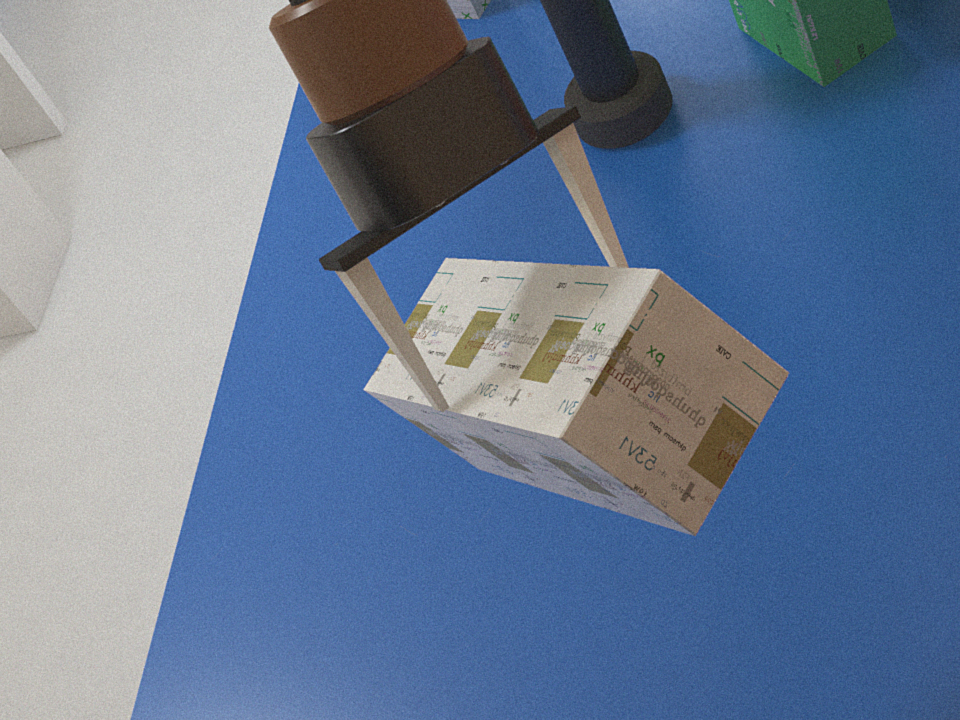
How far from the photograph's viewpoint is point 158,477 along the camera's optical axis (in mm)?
2469

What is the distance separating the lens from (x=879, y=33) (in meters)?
1.237

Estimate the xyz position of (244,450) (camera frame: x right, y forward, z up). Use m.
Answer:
(-0.167, 1.230, -0.064)

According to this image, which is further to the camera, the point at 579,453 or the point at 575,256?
the point at 575,256

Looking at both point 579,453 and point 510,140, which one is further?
point 510,140

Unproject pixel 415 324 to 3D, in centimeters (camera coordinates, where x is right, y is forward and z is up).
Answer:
(-3.1, 83.7, 1.7)

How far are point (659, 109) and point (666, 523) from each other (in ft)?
2.054

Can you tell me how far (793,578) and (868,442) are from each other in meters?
0.100

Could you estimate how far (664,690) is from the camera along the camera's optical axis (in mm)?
972

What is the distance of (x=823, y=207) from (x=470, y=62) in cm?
51.2

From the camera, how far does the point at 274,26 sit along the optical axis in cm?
70.4

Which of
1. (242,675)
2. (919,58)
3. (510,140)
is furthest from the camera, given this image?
(919,58)

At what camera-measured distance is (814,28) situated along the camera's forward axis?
1206 millimetres

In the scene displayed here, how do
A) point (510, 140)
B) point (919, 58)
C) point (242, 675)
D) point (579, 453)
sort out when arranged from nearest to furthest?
point (579, 453), point (510, 140), point (242, 675), point (919, 58)

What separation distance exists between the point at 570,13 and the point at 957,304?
0.341 metres

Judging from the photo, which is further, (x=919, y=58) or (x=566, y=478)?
(x=919, y=58)

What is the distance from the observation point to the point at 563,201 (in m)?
1.271

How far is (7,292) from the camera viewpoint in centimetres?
274.6

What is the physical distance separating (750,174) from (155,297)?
1.684 meters

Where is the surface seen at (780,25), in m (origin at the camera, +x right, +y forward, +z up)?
(0.215, 1.240, 0.239)

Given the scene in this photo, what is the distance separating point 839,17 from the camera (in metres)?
1.212

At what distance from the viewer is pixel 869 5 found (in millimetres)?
1219

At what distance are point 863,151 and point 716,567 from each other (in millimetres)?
339
